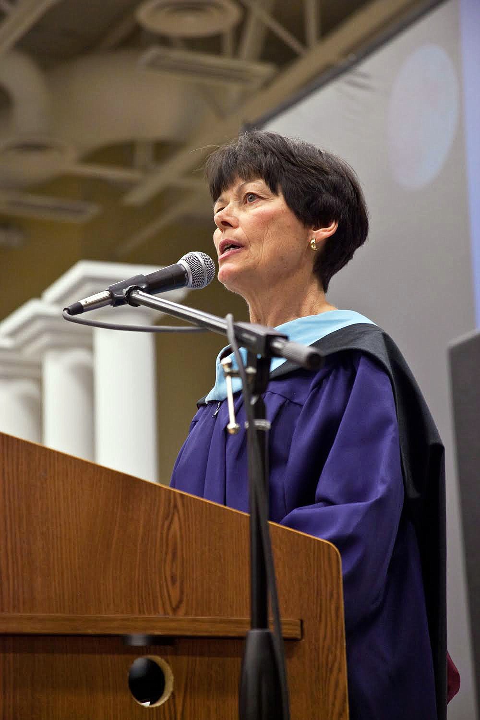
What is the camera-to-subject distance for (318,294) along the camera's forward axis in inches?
169

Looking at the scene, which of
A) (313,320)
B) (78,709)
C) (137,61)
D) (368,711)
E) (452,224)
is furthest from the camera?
(137,61)

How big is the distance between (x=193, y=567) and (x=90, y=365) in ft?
24.0

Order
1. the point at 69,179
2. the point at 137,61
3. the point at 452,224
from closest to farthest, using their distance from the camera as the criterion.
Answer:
the point at 452,224, the point at 137,61, the point at 69,179

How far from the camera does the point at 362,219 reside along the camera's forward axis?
14.4 ft

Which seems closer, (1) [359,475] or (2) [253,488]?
(2) [253,488]

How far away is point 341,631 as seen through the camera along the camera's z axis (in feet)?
9.57

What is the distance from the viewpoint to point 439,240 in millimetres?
6801

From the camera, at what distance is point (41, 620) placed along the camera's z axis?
2.61 m

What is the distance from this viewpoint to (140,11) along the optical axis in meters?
12.7

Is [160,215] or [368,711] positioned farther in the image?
[160,215]

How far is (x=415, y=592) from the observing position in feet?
11.8

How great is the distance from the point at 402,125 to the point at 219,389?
313 centimetres

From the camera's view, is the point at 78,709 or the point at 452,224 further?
the point at 452,224

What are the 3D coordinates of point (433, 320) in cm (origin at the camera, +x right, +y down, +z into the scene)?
(60, -12, 680)

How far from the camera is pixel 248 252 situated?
13.5 ft

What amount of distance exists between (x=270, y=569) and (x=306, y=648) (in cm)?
38

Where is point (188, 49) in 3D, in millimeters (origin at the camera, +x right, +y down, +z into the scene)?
(-385, -2336, 16516)

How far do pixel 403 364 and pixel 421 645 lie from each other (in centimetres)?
55

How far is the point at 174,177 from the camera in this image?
17547mm

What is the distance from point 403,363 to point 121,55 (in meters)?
11.1

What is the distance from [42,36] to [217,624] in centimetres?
1438

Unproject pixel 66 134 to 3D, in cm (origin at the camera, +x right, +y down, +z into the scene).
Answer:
(-121, -157, 1530)
